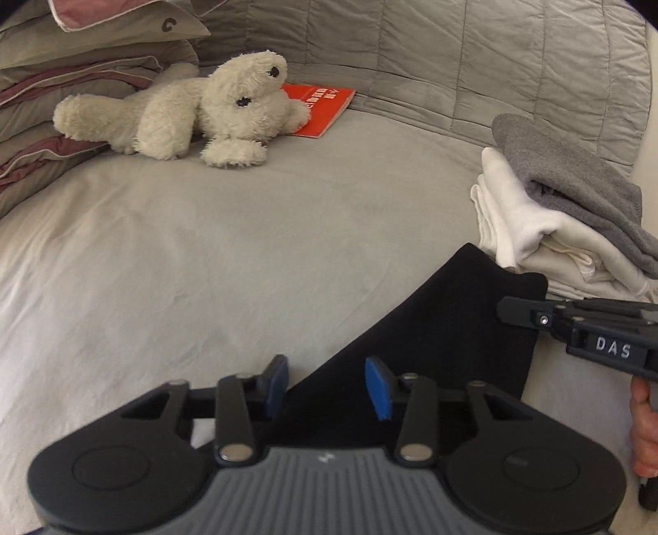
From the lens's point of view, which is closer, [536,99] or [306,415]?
[306,415]

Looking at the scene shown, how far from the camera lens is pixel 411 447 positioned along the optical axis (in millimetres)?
62

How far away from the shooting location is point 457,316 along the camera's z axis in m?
0.18

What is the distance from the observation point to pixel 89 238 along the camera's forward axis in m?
0.21

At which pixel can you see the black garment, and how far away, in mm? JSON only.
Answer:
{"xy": [444, 329], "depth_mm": 177}

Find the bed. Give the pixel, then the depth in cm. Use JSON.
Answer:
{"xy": [205, 246], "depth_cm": 21.3}

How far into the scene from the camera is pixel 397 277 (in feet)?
0.69

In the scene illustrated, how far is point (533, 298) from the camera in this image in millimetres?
181

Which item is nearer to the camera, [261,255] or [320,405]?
[320,405]

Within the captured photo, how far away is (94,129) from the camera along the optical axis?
26.5cm

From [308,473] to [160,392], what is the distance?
0.06 metres

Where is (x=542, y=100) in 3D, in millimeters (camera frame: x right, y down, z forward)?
(362, -321, 344)

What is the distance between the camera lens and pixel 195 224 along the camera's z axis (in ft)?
0.74

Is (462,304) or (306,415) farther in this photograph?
(462,304)

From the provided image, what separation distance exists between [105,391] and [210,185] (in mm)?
202

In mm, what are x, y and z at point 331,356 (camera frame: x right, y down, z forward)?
(2, 35, 167)

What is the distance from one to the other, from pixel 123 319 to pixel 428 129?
453 millimetres

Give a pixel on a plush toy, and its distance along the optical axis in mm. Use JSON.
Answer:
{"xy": [197, 107], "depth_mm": 301}

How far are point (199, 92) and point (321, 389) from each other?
35.2cm

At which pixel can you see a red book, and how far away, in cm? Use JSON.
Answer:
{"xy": [324, 107], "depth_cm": 39.7}

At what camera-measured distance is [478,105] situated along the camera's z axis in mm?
391
